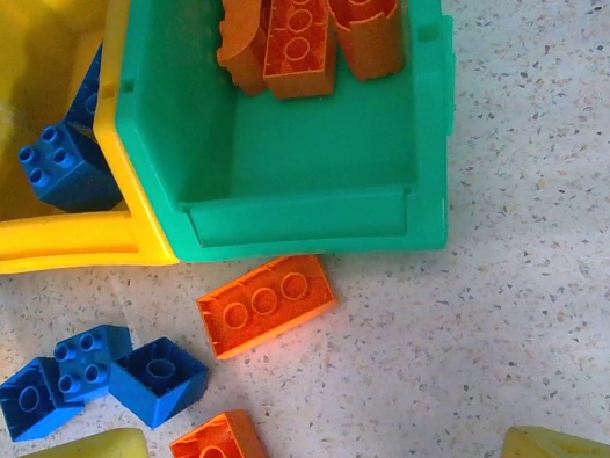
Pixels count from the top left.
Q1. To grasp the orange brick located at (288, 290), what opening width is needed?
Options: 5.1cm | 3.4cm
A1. 3.4cm

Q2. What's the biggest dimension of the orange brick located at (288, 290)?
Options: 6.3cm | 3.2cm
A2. 6.3cm

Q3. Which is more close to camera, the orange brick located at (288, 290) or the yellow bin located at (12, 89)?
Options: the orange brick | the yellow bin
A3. the orange brick

